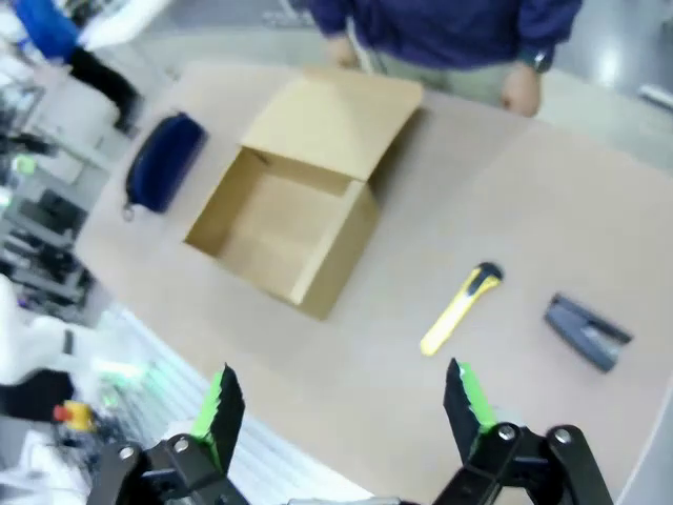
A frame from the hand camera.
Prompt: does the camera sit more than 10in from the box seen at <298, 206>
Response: yes

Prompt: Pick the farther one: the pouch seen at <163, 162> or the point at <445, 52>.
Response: the pouch seen at <163, 162>

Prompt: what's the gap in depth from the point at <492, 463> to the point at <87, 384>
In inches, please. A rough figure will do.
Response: 25in

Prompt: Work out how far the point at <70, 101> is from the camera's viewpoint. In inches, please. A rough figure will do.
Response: 120in

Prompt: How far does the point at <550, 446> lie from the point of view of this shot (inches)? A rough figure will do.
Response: 4in

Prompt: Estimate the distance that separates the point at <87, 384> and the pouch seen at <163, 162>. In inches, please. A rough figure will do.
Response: 21in

